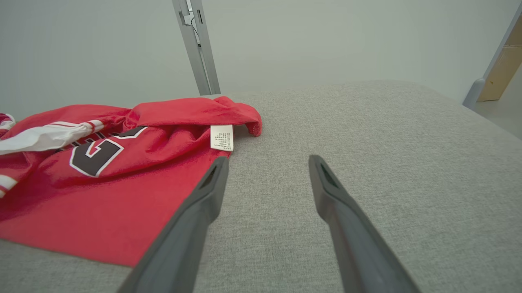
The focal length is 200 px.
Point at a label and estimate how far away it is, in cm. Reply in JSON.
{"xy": [222, 131], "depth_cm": 23.6}
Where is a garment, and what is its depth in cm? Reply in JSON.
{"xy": [93, 200], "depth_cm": 19.1}
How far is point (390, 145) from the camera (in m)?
0.239
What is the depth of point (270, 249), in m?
0.155
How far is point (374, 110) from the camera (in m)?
0.307
